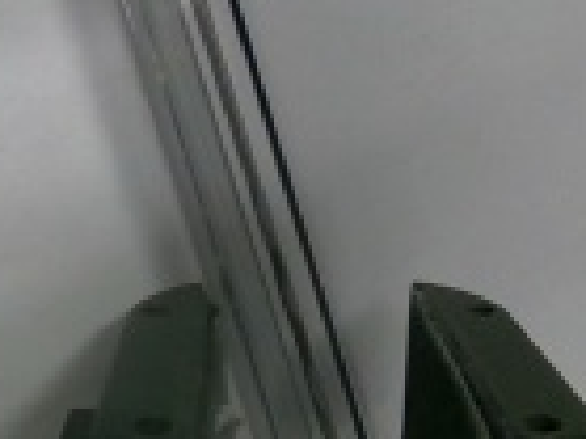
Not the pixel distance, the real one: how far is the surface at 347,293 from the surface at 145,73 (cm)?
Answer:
roughly 3.1cm
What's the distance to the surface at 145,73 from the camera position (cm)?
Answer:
I'd estimate 9.5cm.
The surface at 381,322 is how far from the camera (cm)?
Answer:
9.9cm.
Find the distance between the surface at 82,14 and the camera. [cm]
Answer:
Maybe 10.2cm.
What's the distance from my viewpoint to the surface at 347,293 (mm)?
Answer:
I'd say 97mm.
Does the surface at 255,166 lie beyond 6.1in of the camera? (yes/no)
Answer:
no
